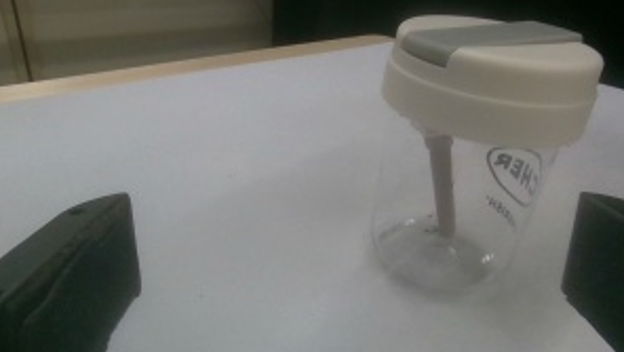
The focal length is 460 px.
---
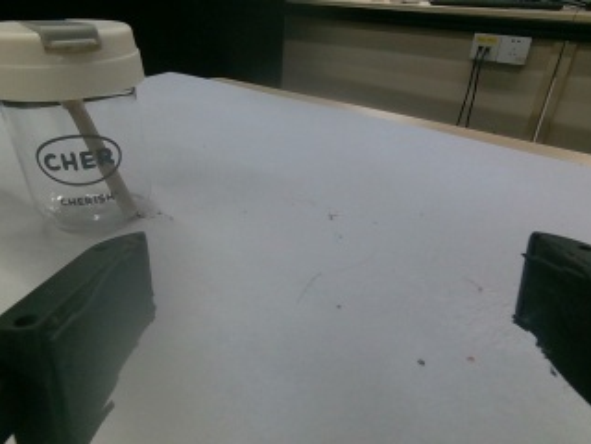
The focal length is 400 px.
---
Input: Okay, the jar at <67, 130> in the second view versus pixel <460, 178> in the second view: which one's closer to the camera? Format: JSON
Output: {"result": "jar at <67, 130> in the second view"}
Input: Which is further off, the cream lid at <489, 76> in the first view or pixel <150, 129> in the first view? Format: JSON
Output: {"result": "pixel <150, 129> in the first view"}
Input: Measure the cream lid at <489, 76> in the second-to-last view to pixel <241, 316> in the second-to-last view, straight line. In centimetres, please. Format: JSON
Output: {"result_cm": 13.8}
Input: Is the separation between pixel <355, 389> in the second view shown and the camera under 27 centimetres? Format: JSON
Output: {"result": true}
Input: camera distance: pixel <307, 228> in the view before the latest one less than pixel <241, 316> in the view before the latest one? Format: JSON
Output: {"result": false}
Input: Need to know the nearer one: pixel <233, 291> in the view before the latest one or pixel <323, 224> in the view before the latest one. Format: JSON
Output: {"result": "pixel <233, 291> in the view before the latest one"}
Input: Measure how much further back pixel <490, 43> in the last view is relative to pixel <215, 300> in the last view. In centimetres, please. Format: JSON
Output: {"result_cm": 107.9}
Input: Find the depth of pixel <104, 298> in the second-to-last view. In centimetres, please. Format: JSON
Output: {"result_cm": 7.8}
